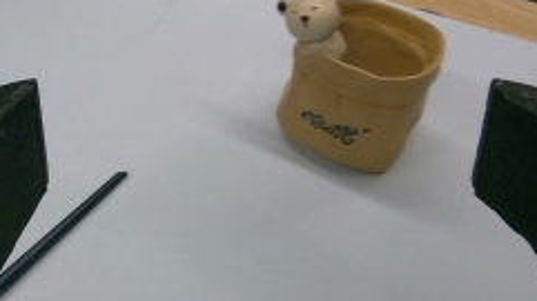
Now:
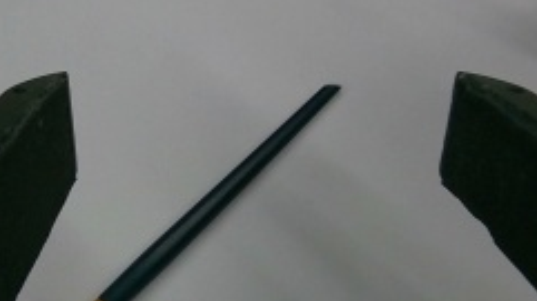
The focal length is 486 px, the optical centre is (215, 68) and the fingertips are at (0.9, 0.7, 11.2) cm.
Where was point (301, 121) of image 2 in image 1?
[94, 201]
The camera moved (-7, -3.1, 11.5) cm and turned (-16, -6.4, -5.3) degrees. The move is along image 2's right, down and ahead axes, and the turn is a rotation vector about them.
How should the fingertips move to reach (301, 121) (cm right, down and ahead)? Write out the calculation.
In image 1: (94, 201)
Lens distortion: small
With the camera's turn undone = (94, 201) rotated by (16, 6.4, 5.3) degrees = (149, 52)
Disparity in x = 149 - 301 = -152 px
Pixels from centre = 149 - 215 = -66 px
Depth = (focal length * move right - pixels from centre * move ahead) / disparity = (486 * (-7) - (-66) * 11.5) / (-152) = (-3402 - (-759)) / (-152) = -2643 / (-152) = 17.4 cm
Right of the camera = (x - centre x) * depth / focal length = (301 - 215) * 17.4 / 486 = 3.1 cm
Down from the camera = (y - centre y) * depth / focal length = (121 - 68) * 17.4 / 486 = 1.9 cm
From the fingertips = (right, down, depth) - fingertips = (3.1, 1.9, 17.4) - (0.9, 0.7, 11.2) = (2.2, 1.2, 6.2) cm
Would the fingertips close on that exact spot? no
